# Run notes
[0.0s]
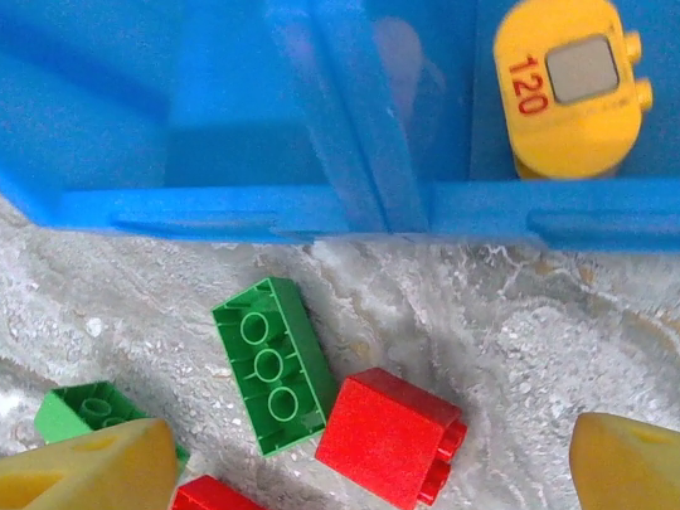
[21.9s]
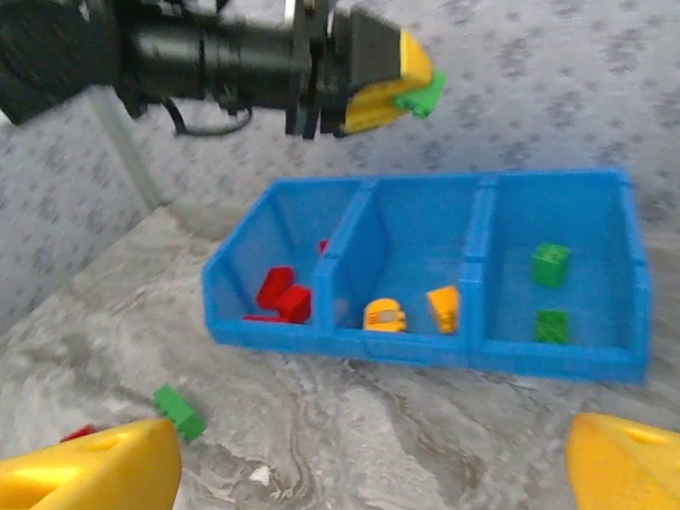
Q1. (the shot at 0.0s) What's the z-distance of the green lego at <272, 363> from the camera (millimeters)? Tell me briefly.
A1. The range from the camera to the green lego at <272, 363> is 201 mm.

